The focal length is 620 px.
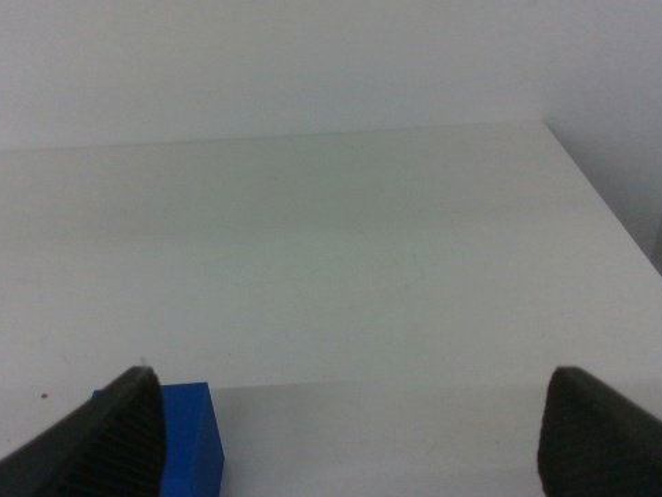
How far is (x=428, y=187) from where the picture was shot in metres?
0.528

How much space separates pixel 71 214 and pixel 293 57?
0.243 meters

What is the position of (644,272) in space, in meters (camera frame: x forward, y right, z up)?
(0.420, 0.208, -0.016)

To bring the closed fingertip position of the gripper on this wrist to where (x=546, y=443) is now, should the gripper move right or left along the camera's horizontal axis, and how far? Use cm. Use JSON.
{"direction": "right", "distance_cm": 3.5}

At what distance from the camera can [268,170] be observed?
1.843 feet

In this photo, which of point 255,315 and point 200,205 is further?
point 200,205

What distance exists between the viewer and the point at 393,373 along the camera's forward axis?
1.158 feet

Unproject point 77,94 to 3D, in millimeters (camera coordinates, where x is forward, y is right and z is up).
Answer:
(599, -244, 148)

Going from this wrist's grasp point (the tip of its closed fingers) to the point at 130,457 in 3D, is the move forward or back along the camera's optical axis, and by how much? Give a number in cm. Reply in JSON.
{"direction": "back", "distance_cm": 1.9}

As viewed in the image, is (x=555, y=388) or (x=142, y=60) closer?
(x=555, y=388)

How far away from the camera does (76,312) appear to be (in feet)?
1.337

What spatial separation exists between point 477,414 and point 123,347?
211mm

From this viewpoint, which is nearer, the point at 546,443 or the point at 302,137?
the point at 546,443

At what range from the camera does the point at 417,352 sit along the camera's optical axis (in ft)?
1.204

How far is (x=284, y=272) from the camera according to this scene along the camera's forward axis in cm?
43.4

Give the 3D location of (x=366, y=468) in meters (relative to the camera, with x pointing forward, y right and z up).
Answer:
(0.303, 0.017, -0.106)

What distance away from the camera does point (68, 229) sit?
49.3cm

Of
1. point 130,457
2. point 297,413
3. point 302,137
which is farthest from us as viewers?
point 302,137

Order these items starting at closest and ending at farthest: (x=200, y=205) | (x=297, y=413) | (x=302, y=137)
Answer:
1. (x=297, y=413)
2. (x=200, y=205)
3. (x=302, y=137)

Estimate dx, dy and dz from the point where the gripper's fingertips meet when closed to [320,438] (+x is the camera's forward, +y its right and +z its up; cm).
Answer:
(19.9, -1.0, -6.5)

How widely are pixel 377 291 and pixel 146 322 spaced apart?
150mm

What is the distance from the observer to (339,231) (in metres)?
0.476

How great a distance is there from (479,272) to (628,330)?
96 millimetres

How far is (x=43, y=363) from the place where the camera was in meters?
0.370

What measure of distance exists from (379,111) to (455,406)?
356 millimetres

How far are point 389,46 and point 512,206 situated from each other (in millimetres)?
195

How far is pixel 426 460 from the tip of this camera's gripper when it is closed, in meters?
0.204
